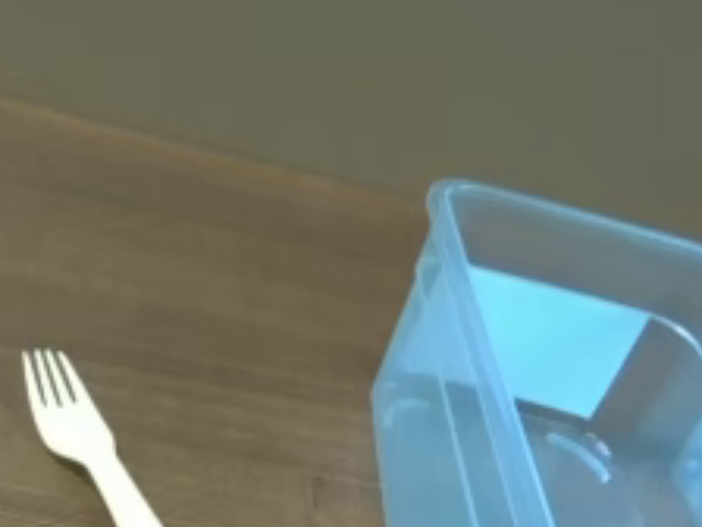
Q1. Pixel (534, 377) is how far from the camera in m?
A1. 0.469 m

Q2. In this image, is pixel (70, 105) over 1 m away from the camera?
A2. no

Q3. Which object, pixel (233, 196) or pixel (258, 412), has more distance to the camera?
A3. pixel (233, 196)

Q4. How far back from the lens is pixel (606, 243) in m?
A4. 0.436 m

Q5. Find the depth of pixel (665, 208). Measure in m.
A5. 0.681 m

Q6. Is pixel (164, 64) less than 0.2 m out from the lens?
A6. no

Q7. Straight-line distance, pixel (70, 105) to pixel (665, 208) in m?
A7. 0.374 m

